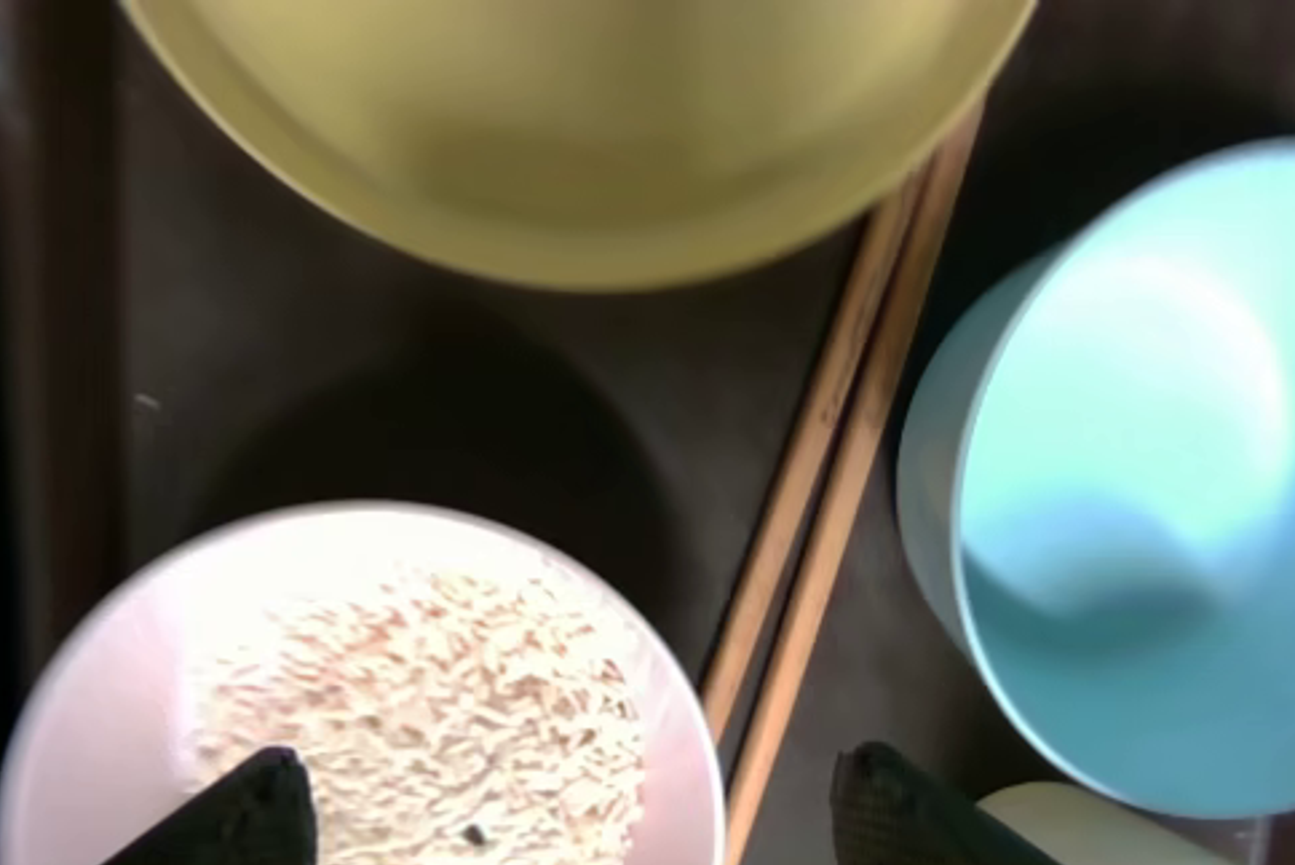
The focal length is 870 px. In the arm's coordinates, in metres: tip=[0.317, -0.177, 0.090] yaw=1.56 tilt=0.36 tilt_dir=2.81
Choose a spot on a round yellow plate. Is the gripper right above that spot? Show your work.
Round yellow plate: pixel (598, 145)
Spot straight below the gripper: (514, 604)
Gap right in the picture ≈ 0.017 m
Gap up in the picture ≈ 0.092 m
Picture right, in the arm's axes = (cos(yaw), sin(yaw)) = (cos(1.56), sin(1.56)) = (0.011, 1.000)
Picture up, in the arm's axes = (-sin(yaw), cos(yaw)) = (-1.000, 0.011)
Move = gap right * picture right + gap up * picture up = 0.017 * (0.011, 1.000) + 0.092 * (-1.000, 0.011) = (-0.092, 0.018) m
New position = tip + move = (0.317, -0.177) + (-0.092, 0.018) = (0.225, -0.159) m
Distance to move = sqrt((-0.092)^2 + 0.018^2) = 0.094 m
Lined up (within 0.02 m)? 0.094 >= 0.02, so no
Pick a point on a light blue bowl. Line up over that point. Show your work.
Light blue bowl: pixel (1157, 456)
Spot straight below the gripper: (514, 604)
Gap right in the picture ≈ 0.148 m
Gap up in the picture ≈ 0.030 m
Picture right, in the arm's axes = (cos(yaw), sin(yaw)) = (cos(1.56), sin(1.56)) = (0.011, 1.000)
Picture up, in the arm's axes = (-sin(yaw), cos(yaw)) = (-1.000, 0.011)
Move = gap right * picture right + gap up * picture up = 0.148 * (0.011, 1.000) + 0.030 * (-1.000, 0.011) = (-0.028, 0.148) m
New position = tip + move = (0.317, -0.177) + (-0.028, 0.148) = (0.289, -0.029) m
Distance to move = sqrt((-0.028)^2 + 0.148^2) = 0.151 m
Lined up already (within 0.02 m)? 0.151 >= 0.02, so no
